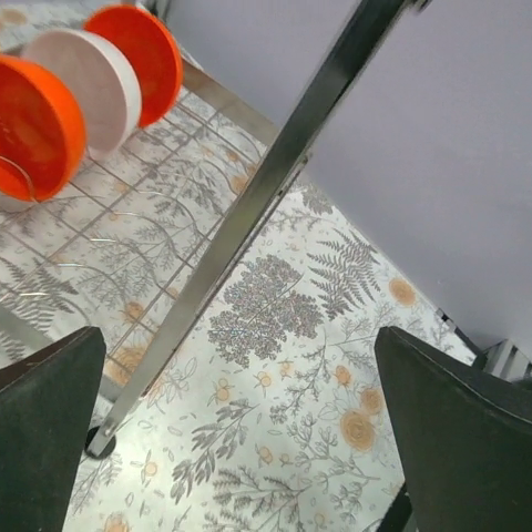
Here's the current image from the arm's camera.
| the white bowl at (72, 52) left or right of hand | Left |
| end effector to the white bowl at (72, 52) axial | 30.0cm |
